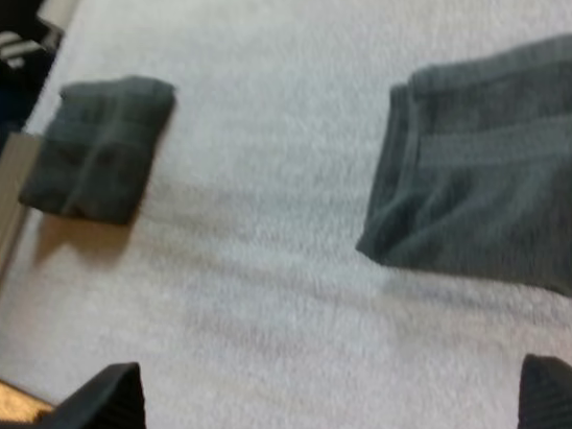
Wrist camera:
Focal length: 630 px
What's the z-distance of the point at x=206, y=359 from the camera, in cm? 49.0
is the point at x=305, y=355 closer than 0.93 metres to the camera Yes
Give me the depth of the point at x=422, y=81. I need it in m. 0.449
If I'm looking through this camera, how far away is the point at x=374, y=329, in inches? 16.4
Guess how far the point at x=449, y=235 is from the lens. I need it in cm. 39.7
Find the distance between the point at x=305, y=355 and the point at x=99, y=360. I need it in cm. 21.3
